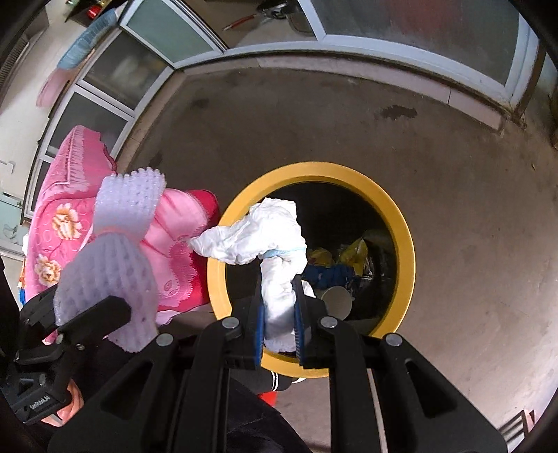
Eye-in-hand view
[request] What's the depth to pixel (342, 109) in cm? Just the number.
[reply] 57.5
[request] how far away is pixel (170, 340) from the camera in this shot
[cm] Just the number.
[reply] 6.1
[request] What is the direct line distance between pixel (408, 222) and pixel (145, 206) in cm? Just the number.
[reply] 50.5
